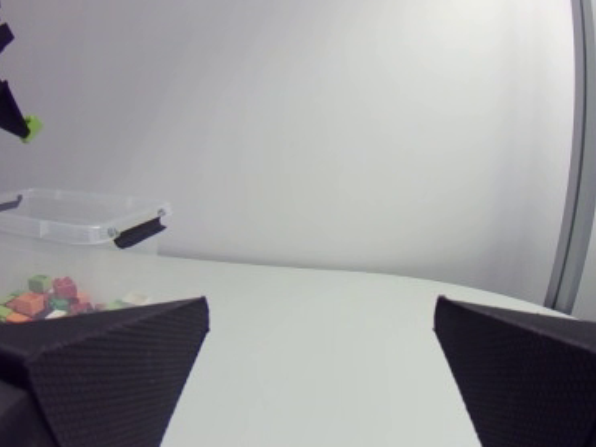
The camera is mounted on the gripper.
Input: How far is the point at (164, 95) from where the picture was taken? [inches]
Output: 29.6 inches.
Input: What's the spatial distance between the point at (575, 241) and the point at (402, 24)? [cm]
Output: 60.0 centimetres.
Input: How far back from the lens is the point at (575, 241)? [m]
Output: 0.566 metres.
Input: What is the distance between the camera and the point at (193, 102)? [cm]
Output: 75.5 centimetres.
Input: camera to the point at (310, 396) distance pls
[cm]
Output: 36.6 centimetres.
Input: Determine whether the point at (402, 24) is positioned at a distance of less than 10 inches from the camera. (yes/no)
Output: No.
